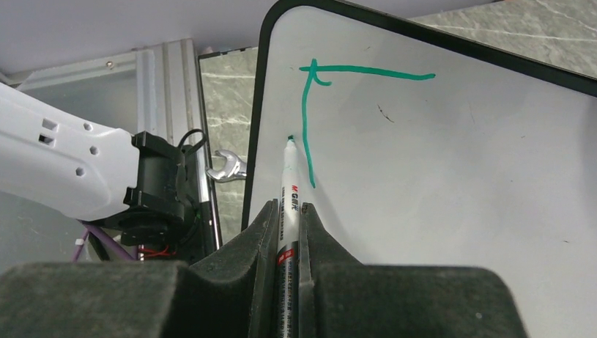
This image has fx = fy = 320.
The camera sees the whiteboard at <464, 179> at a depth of 15 cm.
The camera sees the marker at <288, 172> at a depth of 16 cm.
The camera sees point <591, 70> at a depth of 46 cm.
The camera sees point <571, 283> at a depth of 17 cm.
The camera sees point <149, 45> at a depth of 51 cm.
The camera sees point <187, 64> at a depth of 49 cm.
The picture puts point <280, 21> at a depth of 15 cm.
